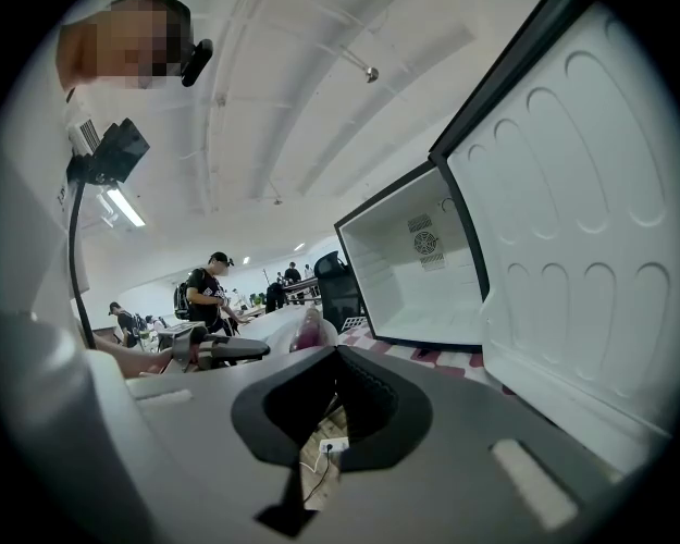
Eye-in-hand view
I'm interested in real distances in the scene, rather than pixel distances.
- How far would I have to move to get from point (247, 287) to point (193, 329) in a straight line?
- Approximately 503.6 cm
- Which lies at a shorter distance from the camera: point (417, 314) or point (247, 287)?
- Point (417, 314)
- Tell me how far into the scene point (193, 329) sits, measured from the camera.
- Approximately 22.0 cm
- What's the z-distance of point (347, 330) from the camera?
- Approximately 88.4 cm
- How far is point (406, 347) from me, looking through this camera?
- Approximately 52.0 cm
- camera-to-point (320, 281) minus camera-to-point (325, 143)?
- Approximately -163.7 cm
